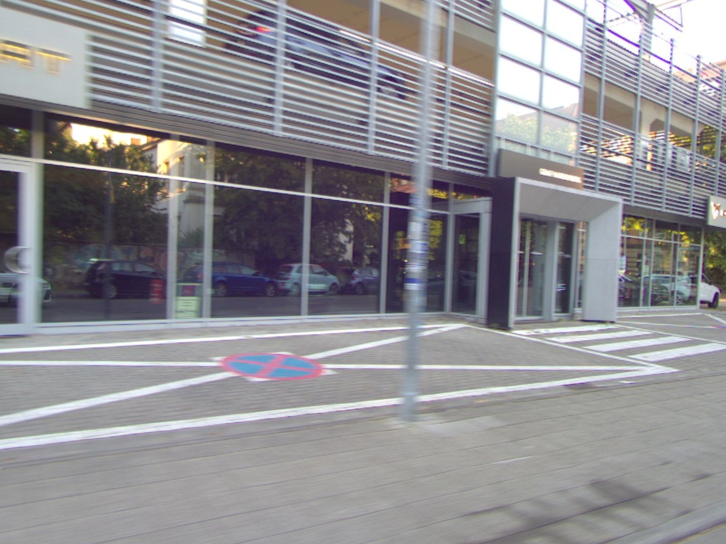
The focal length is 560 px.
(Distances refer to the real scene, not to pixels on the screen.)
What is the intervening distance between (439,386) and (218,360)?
9.23 ft

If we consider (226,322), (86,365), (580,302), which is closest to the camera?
(86,365)

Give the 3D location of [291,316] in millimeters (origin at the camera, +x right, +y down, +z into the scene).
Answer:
(-1408, 839, 10745)

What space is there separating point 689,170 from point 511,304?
50.2ft

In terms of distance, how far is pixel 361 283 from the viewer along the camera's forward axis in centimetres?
2106

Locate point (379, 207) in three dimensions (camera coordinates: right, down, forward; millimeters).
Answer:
(351, -1348, 12154)

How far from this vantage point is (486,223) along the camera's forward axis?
40.8 feet

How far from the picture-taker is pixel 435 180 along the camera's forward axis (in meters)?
14.6

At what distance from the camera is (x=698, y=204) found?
2328cm

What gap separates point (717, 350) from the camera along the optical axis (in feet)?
36.7

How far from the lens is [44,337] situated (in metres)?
7.38

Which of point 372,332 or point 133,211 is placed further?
point 133,211

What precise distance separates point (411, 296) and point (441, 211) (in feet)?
28.0

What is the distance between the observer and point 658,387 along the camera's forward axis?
767 cm

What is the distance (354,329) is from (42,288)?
521 centimetres

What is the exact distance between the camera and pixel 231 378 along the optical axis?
6246mm

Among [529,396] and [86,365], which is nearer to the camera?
[86,365]

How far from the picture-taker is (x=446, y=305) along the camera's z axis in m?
13.7

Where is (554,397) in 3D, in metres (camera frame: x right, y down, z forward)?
(2.23, 1.42, 6.71)

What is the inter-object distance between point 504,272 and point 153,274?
7053mm

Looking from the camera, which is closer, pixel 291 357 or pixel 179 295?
pixel 291 357

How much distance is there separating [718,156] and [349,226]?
56.2 ft

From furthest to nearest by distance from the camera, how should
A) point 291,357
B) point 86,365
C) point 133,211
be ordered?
point 133,211 → point 291,357 → point 86,365
